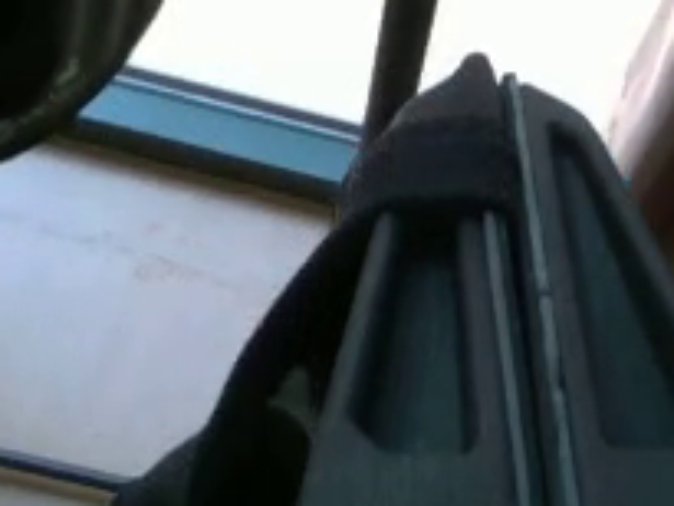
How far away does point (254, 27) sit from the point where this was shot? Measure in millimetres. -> 1337mm.
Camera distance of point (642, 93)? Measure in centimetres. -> 83.7cm.
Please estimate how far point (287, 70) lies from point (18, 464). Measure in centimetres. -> 57.2cm.
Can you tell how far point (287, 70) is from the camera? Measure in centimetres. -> 138.8cm.
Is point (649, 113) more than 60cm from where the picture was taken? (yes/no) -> Yes.
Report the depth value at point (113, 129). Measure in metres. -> 1.394m.
